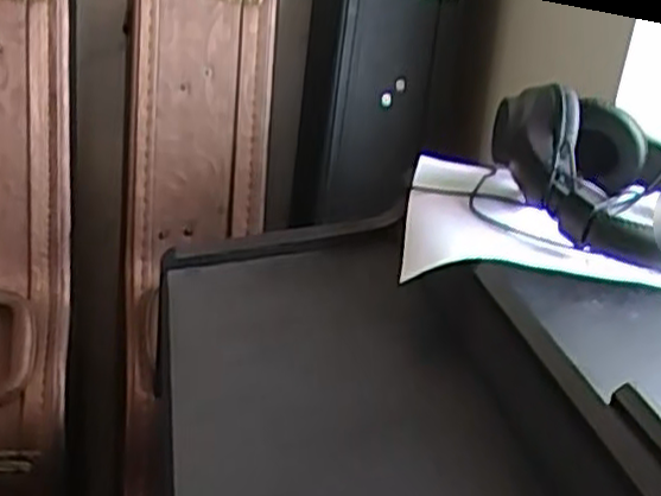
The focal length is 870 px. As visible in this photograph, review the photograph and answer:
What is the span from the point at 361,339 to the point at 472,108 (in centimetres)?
71.1

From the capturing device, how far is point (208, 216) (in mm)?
1027

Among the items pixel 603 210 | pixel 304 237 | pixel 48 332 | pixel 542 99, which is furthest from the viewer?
pixel 48 332

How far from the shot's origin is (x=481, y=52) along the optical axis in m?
1.162

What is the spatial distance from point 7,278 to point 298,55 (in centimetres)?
50.4

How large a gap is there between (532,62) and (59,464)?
2.694 feet

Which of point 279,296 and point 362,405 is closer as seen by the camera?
point 362,405

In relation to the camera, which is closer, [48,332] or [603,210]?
[603,210]

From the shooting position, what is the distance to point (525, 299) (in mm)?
537

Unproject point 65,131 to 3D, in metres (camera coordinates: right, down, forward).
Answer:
(-0.324, -0.143, 1.063)

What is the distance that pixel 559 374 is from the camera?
461mm

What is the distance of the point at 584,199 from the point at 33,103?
2.195 feet

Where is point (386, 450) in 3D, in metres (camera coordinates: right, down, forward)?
(0.031, 0.113, 0.486)

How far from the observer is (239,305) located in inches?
25.10

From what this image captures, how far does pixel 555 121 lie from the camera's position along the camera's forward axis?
64.3 centimetres

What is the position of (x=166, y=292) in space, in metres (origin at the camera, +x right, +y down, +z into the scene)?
(-0.133, 0.036, 0.703)

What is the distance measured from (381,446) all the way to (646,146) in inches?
14.07

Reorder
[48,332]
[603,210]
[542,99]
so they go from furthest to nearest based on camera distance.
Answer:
[48,332] → [542,99] → [603,210]

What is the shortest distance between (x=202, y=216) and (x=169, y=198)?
0.044 m

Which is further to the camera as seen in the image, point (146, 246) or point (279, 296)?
point (146, 246)

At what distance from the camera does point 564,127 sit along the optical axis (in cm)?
63.7

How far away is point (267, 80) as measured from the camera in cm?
110.9

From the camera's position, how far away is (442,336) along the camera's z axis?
535 mm
